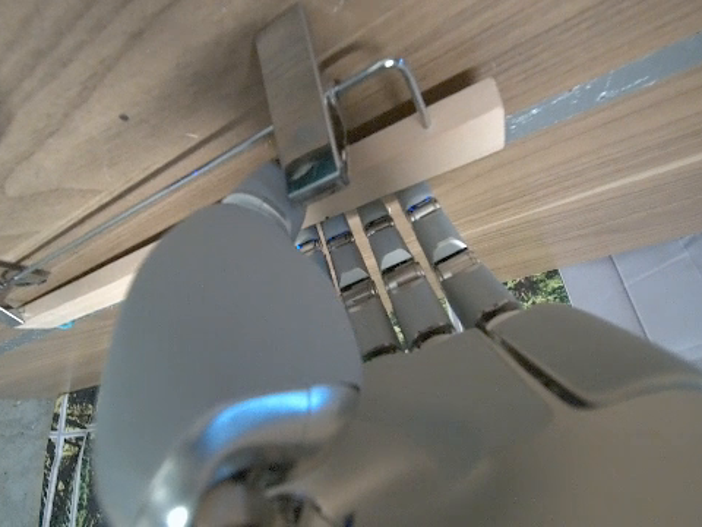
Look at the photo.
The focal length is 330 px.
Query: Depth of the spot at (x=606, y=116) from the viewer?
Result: Approximately 0.120 meters.
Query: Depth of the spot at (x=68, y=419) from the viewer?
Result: Approximately 0.668 meters.
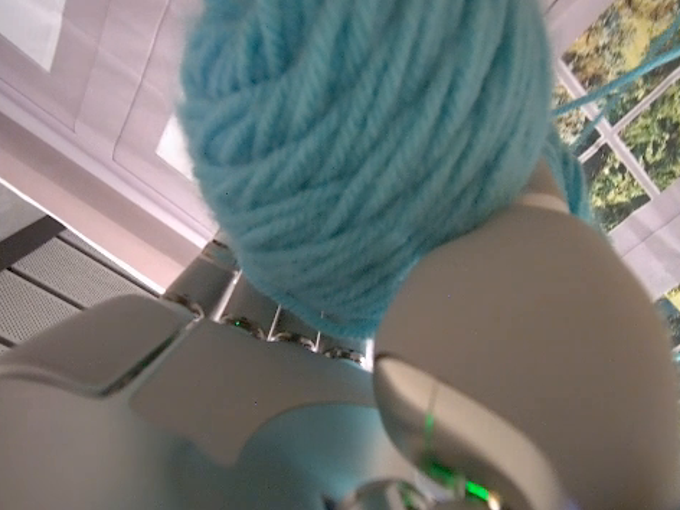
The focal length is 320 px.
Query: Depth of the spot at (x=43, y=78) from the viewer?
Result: Approximately 0.426 meters.
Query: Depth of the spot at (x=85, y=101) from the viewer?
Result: Approximately 0.435 meters.
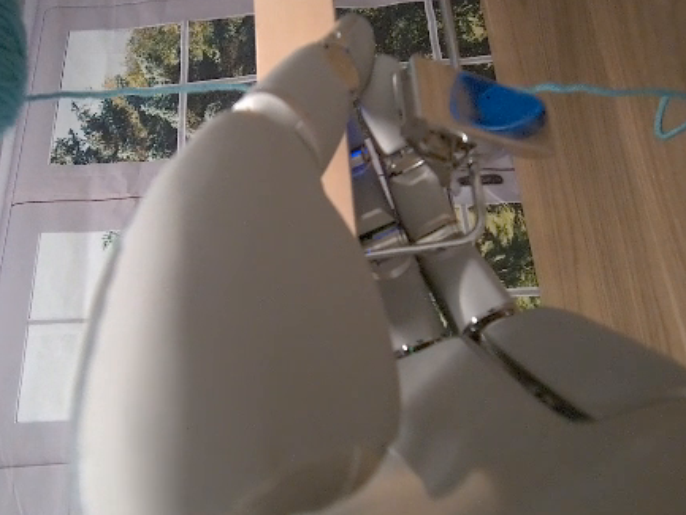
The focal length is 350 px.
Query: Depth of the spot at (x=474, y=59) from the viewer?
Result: Approximately 0.584 meters.
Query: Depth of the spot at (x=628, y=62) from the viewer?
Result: Approximately 0.354 meters.
